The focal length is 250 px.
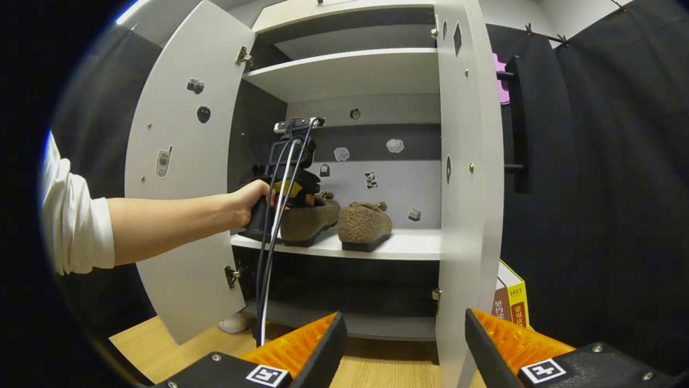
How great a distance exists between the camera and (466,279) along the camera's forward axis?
0.18 metres

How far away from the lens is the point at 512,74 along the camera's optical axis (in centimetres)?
15.7

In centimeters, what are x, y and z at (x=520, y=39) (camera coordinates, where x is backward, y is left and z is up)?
(-67.9, -72.4, 82.1)

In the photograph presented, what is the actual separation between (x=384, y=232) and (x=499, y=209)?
0.38 meters

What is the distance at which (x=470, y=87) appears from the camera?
16.9cm

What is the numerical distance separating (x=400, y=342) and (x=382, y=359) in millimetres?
84

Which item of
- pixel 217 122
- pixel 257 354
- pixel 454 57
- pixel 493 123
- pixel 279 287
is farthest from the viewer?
pixel 279 287

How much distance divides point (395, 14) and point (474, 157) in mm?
547

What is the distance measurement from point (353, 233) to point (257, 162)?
0.40 meters

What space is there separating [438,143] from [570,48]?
2.944ft

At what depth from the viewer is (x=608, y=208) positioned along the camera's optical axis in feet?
1.51

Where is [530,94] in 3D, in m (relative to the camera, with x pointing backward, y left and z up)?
(-0.673, -0.691, 0.458)

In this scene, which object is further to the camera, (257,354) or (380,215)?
(380,215)

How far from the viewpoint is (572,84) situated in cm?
58.0

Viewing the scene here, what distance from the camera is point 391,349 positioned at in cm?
48.5

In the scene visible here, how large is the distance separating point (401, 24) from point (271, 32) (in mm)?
356

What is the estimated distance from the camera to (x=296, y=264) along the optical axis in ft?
2.63

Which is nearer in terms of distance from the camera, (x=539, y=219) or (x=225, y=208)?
(x=225, y=208)

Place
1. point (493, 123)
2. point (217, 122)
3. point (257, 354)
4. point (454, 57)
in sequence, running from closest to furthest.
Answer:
1. point (257, 354)
2. point (493, 123)
3. point (454, 57)
4. point (217, 122)

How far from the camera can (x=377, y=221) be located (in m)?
0.46

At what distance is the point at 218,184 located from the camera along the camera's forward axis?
492 mm

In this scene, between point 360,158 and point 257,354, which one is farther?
point 360,158

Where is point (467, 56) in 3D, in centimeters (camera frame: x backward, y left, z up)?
(-16.8, -10.1, 14.3)
